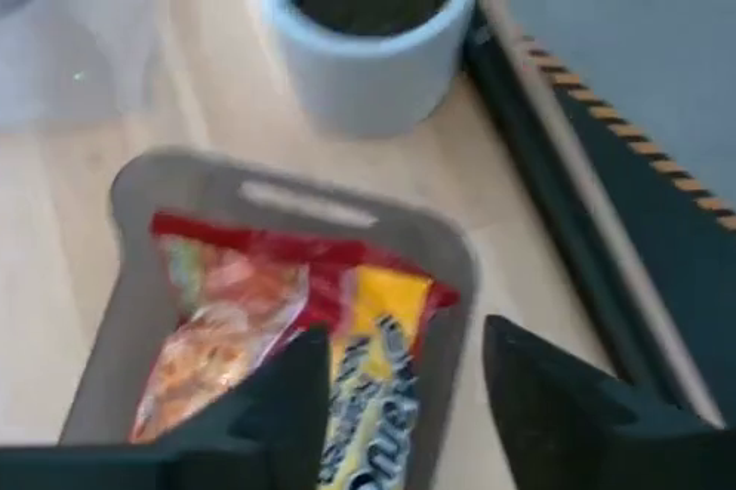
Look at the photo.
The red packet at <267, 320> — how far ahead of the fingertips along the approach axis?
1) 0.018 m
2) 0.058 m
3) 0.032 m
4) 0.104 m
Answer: 2)
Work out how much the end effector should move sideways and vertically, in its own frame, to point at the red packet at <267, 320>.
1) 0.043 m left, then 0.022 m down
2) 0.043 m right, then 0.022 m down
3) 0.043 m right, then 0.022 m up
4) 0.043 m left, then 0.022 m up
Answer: 1)
